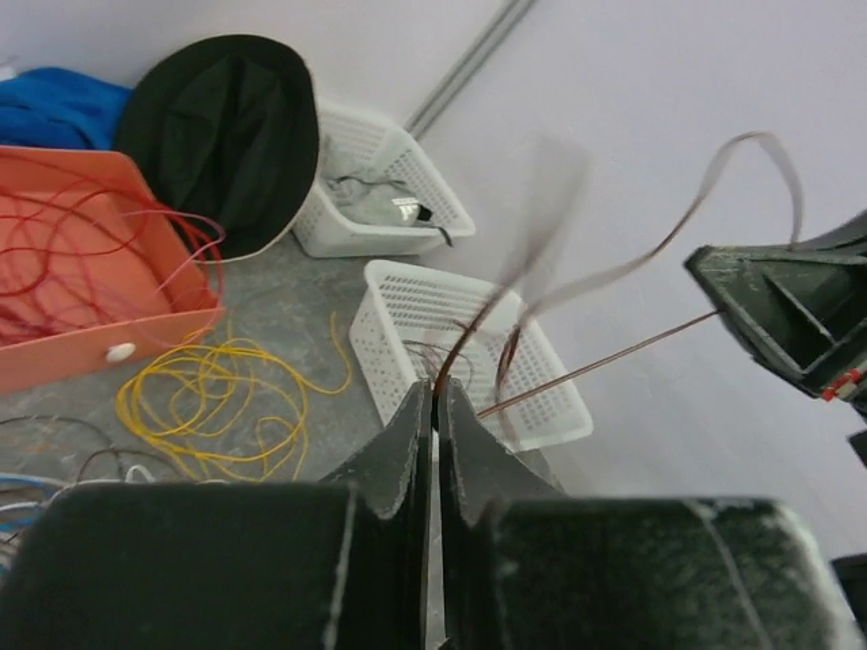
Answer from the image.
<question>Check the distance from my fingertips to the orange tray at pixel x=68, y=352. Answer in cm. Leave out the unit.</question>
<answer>37.1</answer>
